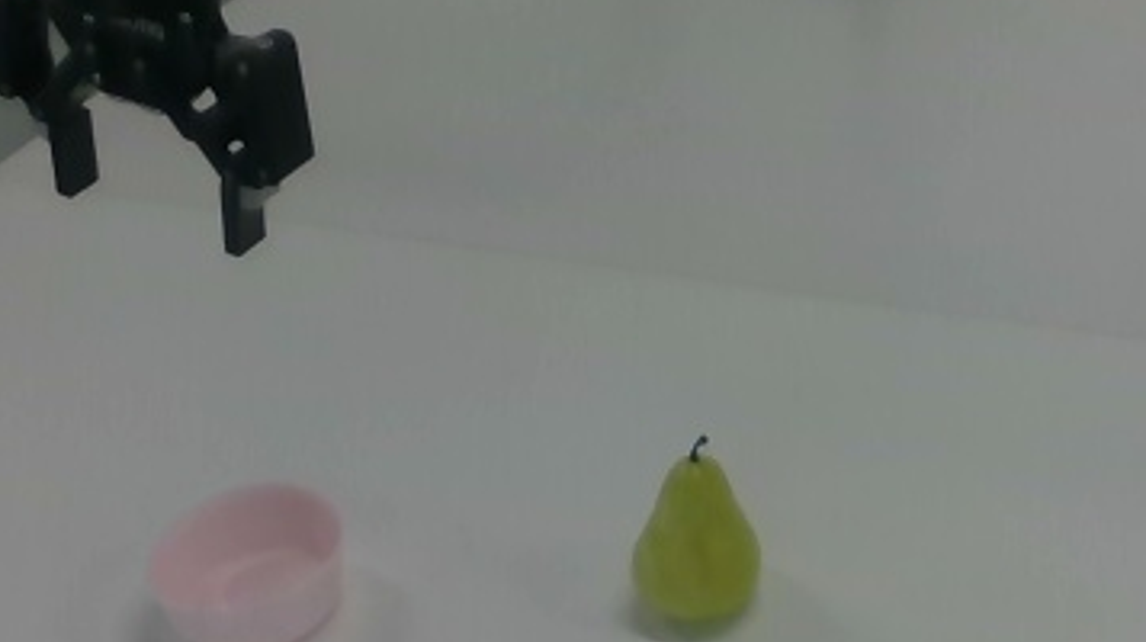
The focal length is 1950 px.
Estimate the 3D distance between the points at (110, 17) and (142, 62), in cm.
2.9
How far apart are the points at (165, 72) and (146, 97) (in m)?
0.023
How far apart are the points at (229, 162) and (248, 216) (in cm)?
3.0
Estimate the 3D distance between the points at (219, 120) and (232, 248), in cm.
6.0
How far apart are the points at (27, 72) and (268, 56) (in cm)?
14.0
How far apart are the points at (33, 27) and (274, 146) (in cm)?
12.9
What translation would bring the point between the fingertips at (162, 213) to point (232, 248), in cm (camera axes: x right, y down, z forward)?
3.6, 1.7, -2.7
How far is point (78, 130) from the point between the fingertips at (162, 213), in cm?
5.2
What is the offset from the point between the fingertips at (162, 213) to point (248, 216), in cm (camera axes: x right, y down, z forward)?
4.5, 0.4, -3.6
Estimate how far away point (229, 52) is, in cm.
79.3
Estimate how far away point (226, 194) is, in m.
0.828
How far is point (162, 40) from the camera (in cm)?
79.8
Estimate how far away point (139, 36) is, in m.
0.803
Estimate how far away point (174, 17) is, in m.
0.790
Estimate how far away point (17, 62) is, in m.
0.845
